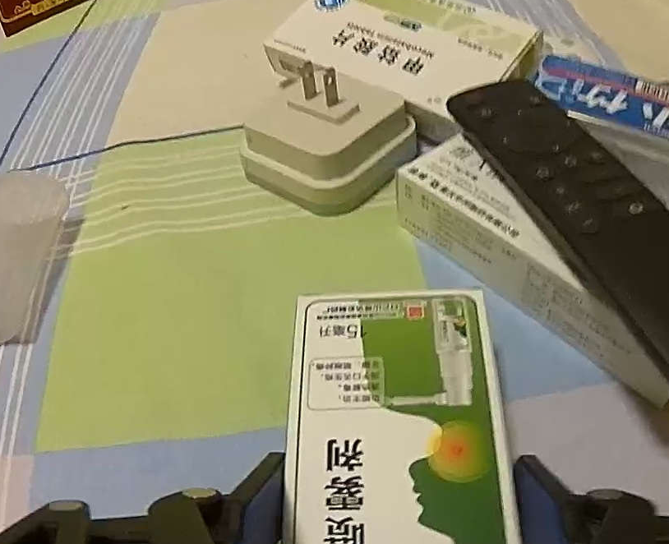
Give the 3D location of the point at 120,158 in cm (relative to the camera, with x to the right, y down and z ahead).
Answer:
(-10.9, -5.8, 29.6)

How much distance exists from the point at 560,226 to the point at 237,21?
289 millimetres

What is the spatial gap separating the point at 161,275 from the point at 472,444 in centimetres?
14.7

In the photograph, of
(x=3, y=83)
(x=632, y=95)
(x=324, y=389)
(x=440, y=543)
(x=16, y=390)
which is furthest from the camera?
(x=3, y=83)

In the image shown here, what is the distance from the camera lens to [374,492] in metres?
0.132

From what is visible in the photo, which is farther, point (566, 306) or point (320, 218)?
point (320, 218)

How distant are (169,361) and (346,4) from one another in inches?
7.85

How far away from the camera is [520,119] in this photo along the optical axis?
0.216 meters

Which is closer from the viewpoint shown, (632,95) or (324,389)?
(324,389)

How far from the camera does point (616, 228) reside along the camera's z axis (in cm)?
17.1

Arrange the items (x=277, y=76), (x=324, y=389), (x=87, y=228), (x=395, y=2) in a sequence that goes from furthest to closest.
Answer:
(x=277, y=76) > (x=395, y=2) > (x=87, y=228) > (x=324, y=389)

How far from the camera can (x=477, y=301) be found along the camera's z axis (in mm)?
172

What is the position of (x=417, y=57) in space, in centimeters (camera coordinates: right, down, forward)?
(3.6, -9.9, 26.9)

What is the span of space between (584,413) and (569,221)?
0.060 metres

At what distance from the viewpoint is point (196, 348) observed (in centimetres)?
21.1

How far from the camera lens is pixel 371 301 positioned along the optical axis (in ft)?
0.576

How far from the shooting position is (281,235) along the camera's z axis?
0.802 feet

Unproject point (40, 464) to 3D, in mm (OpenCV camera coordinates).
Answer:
(-102, 63, 185)

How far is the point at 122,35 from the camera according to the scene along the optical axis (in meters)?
0.394

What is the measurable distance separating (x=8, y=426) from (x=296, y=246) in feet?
0.426

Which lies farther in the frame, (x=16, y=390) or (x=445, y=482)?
(x=16, y=390)

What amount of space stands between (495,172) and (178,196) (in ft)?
0.452

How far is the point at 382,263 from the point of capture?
0.751 ft
